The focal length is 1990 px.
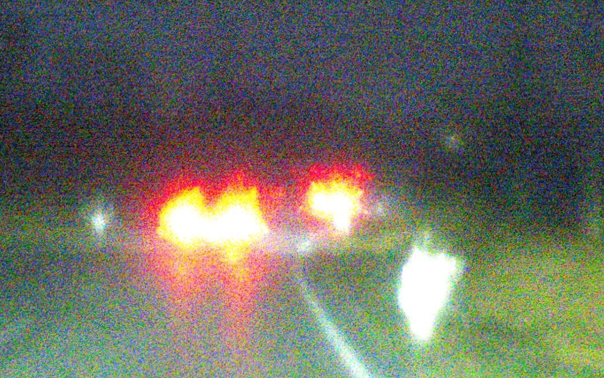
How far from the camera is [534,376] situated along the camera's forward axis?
17.1 metres

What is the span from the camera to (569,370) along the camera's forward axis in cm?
1915

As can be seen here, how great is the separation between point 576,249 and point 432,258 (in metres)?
12.3

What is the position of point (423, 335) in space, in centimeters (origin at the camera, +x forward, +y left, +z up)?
(2188, -133, -159)

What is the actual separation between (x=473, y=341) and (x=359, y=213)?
54.8m

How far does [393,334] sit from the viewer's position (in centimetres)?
2219

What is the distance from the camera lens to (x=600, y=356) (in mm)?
20695

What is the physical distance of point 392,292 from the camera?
2188cm

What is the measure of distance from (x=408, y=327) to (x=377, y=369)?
429 centimetres

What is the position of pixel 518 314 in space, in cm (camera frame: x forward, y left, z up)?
(2762, -298, -172)

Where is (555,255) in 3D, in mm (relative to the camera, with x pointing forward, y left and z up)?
(32791, -4146, -1083)

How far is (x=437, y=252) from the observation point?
21.7 meters

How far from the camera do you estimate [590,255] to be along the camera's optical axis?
31336 mm

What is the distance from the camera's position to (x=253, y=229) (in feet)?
154

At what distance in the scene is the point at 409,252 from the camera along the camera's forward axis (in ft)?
71.7

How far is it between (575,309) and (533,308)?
2.31 ft
